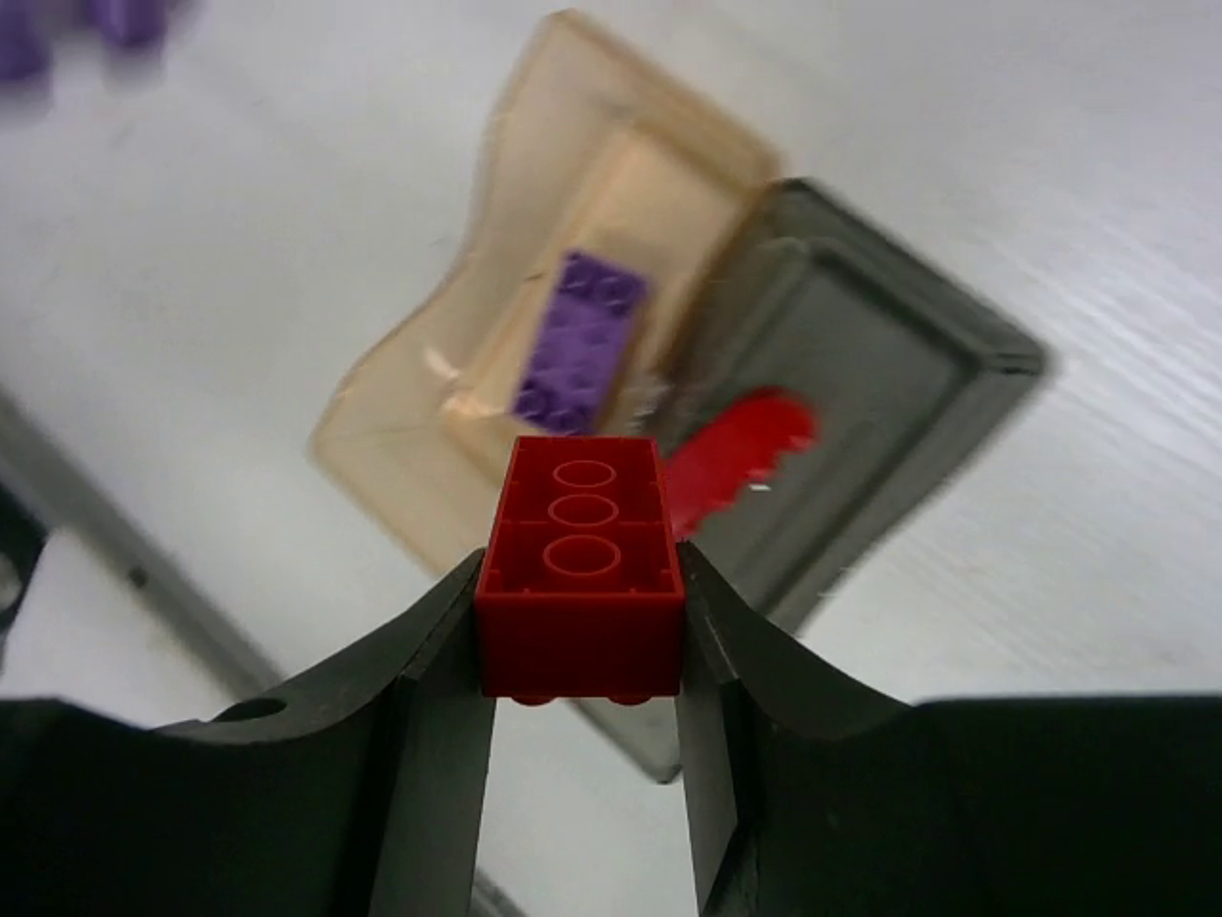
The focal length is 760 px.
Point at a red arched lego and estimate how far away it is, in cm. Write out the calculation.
Location: (579, 593)
Opposite edges: (482, 570), (678, 570)
Apparent span = 678 − 482 = 196 px
Real span ≈ 3.2 cm
Distance = focal length × real span ÷ apparent span = 760 × 3.2 ÷ 196 = 12.4 cm
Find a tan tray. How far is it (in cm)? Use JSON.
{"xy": [613, 163], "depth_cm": 26.7}
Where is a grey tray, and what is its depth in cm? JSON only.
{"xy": [821, 310], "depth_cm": 24.8}
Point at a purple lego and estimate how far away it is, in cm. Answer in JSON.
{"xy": [587, 323], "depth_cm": 25.5}
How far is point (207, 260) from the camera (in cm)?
34.1
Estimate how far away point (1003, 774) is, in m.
0.032
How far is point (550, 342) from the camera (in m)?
0.261
